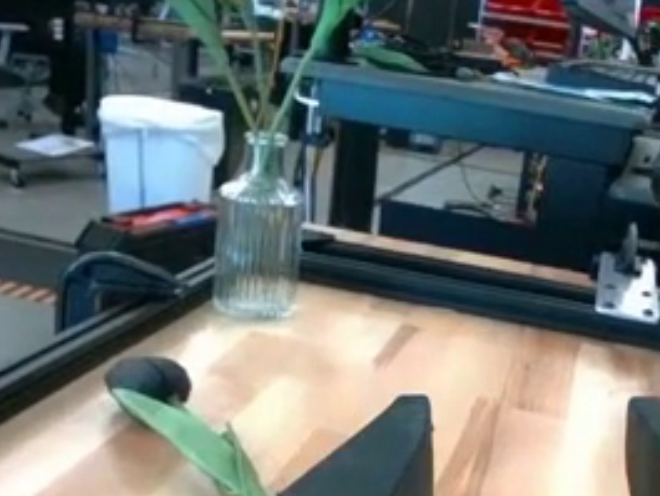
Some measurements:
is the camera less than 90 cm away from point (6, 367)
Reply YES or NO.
YES
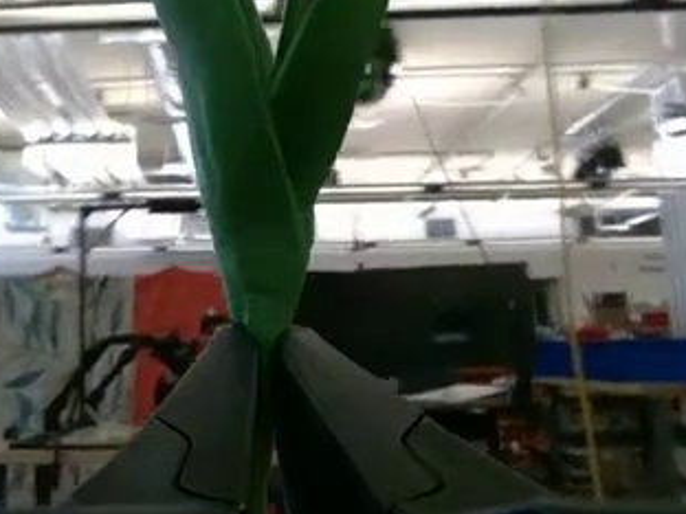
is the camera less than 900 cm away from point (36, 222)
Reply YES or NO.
YES
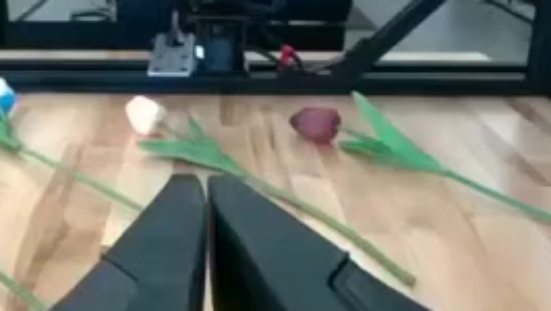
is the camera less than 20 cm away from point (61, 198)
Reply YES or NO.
NO
